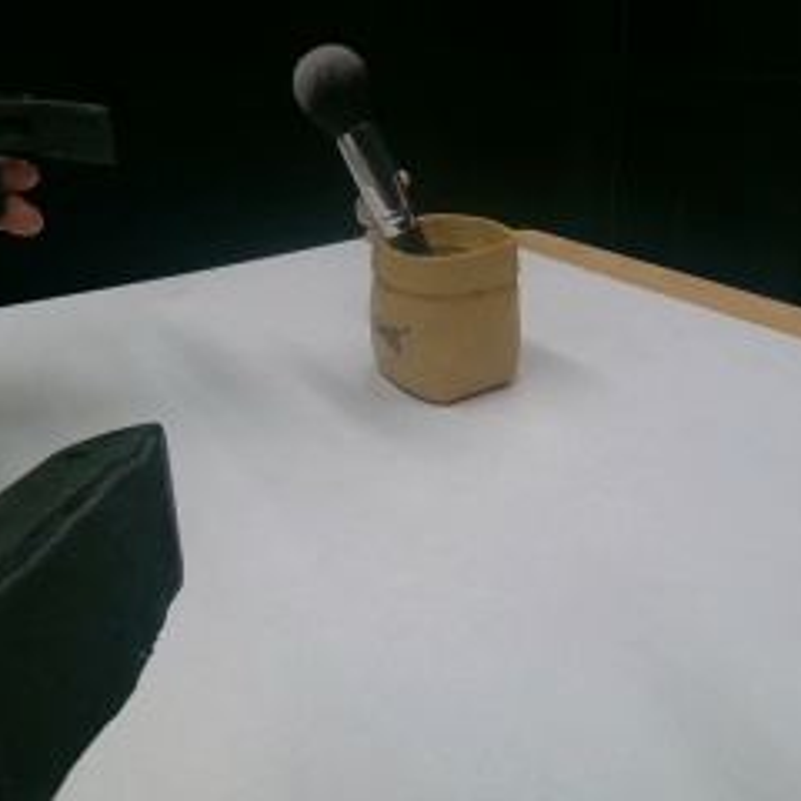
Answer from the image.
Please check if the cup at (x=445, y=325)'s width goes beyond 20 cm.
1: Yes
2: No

2: No

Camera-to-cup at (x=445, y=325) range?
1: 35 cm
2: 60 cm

1: 35 cm

